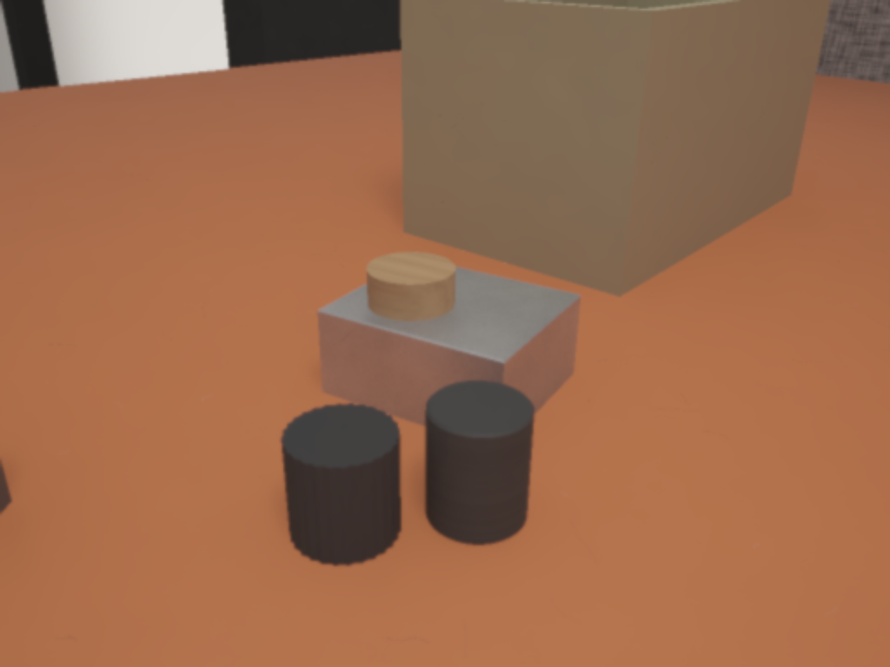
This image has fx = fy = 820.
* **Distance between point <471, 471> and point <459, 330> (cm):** 5.7
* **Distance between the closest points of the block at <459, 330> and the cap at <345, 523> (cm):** 3.5
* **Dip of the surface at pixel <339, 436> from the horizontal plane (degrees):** 0
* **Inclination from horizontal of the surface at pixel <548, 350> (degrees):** 90
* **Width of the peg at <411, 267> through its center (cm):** 2.6
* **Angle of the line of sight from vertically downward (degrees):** 64
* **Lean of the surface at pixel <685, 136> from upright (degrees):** 0
